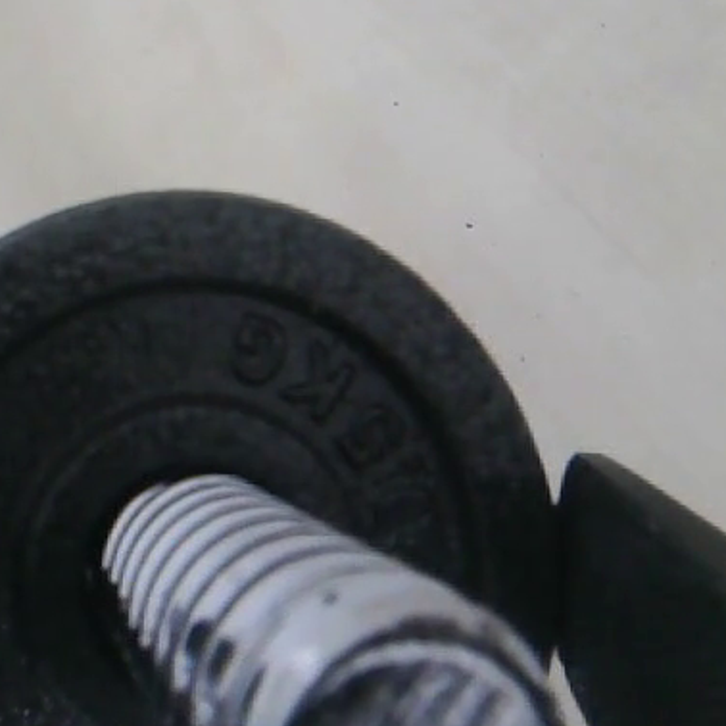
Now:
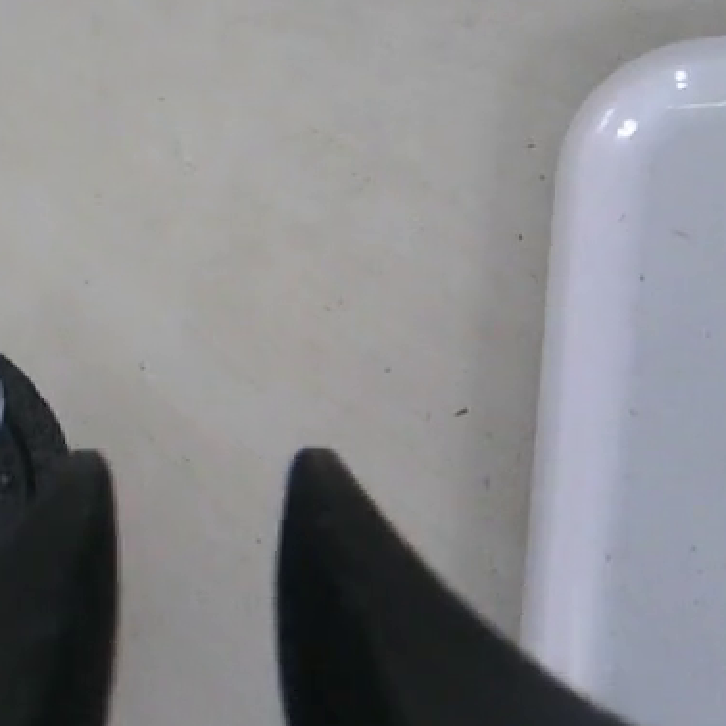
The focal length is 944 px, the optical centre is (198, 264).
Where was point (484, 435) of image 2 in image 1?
out of view
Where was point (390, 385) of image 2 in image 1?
out of view
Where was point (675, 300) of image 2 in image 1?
out of view
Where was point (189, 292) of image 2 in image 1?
[573, 123]
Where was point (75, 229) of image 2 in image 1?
[401, 20]
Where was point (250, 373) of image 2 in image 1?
[661, 249]
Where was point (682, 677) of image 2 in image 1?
out of view
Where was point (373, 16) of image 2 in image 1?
out of view
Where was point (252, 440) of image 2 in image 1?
[647, 341]
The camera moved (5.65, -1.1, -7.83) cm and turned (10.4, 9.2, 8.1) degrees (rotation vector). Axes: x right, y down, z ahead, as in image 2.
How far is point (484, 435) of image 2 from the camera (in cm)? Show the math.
Same point in image 1: out of view, so can't triangulate
Depth ≈ 26.5 cm
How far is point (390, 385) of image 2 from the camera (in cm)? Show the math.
Same point in image 1: out of view, so can't triangulate
Depth ≈ 28.5 cm
